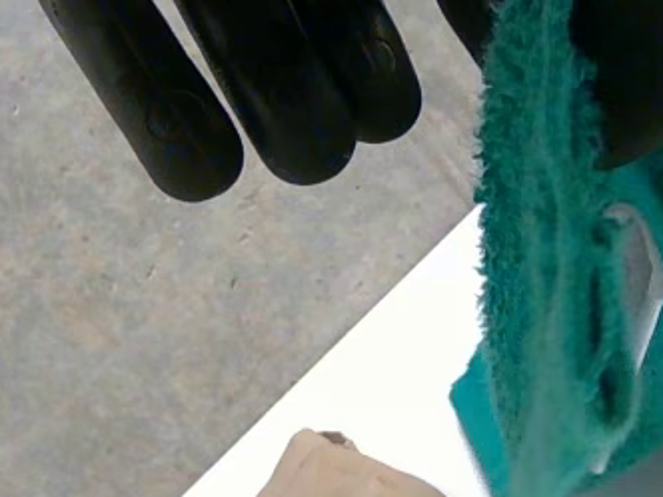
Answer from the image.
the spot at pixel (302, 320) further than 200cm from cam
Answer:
no
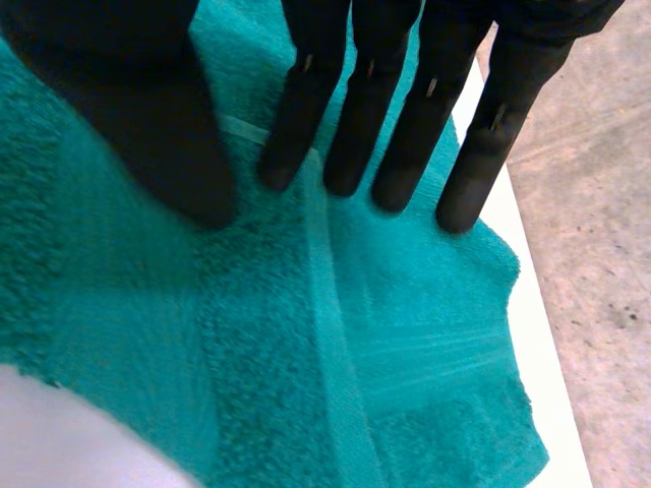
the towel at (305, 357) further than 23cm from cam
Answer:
no
